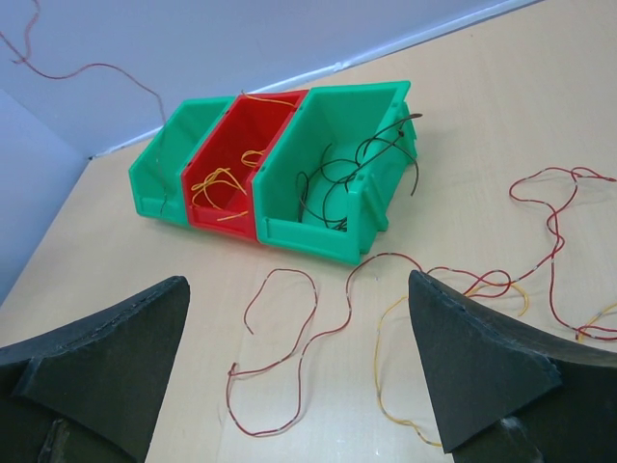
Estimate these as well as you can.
**i need the depth for the surface at [79, 327]
Use mm.**
93 mm

**which of the surface at [157, 401] and the surface at [575, 215] does the camera see from farther away**
the surface at [575, 215]

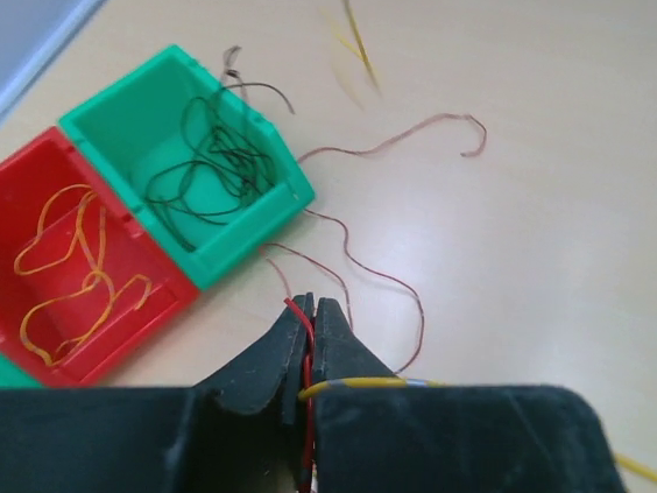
**i need the depth for the surface at [0, 279]
Use mm.**
351 mm

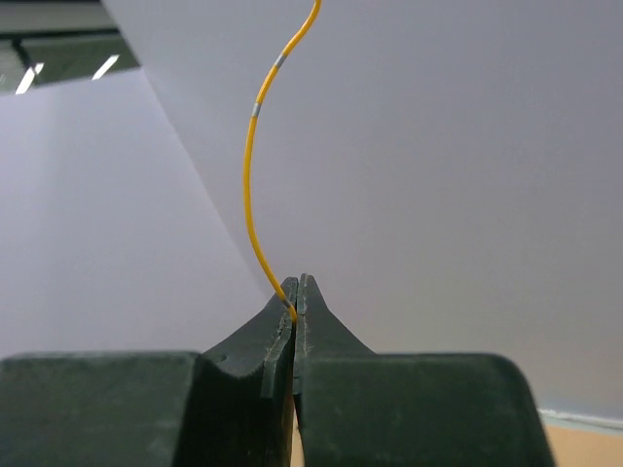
**i need the depth for the surface at [337, 219]
Use mm.**
769 mm

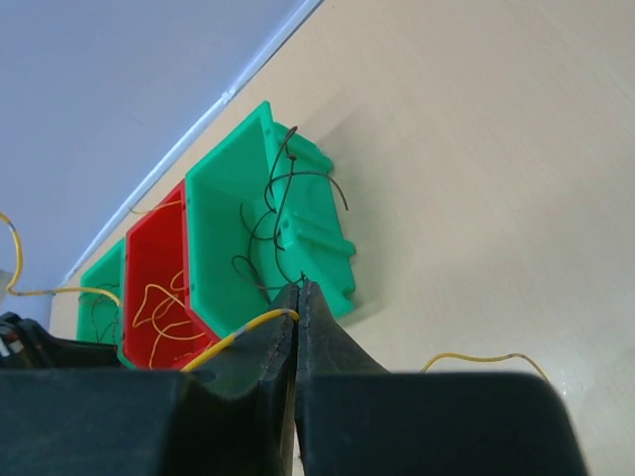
**i need the depth for the surface at [584, 422]
Use mm.**
226 mm

